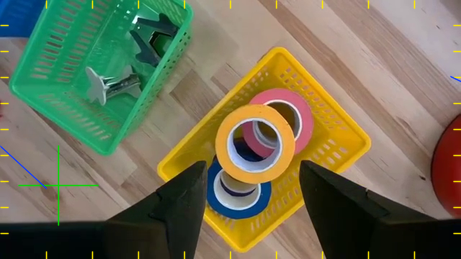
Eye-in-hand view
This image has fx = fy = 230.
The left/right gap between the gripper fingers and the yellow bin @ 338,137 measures 3.5 in right.
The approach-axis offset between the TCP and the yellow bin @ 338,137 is 4.4 in.
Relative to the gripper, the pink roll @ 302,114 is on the right.
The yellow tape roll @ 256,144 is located 3.7 in from the end effector's fingertips.
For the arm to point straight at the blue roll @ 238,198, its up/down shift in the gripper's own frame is 3.4 in down.
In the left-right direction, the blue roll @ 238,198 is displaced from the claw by 0.3 in left.
